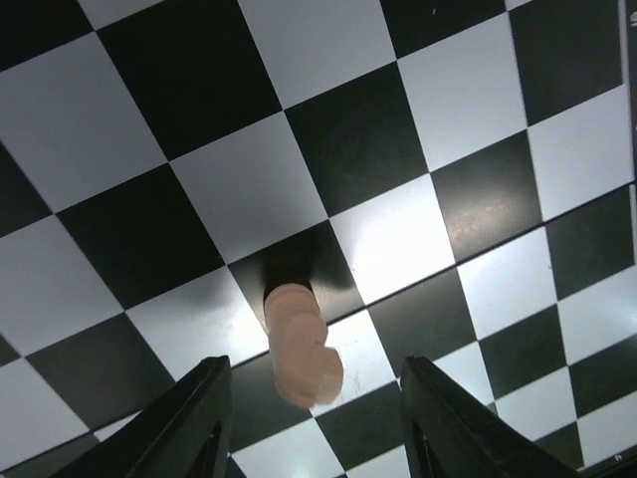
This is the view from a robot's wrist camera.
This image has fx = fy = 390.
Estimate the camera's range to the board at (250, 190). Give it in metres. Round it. 0.10 metres.
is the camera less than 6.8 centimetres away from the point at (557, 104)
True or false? False.
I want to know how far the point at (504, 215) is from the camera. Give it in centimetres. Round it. 12 centimetres.
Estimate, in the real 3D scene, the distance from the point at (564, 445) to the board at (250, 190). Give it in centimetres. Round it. 17 centimetres.
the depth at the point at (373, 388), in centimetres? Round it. 13 centimetres.
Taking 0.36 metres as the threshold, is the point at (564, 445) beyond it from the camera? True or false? False.
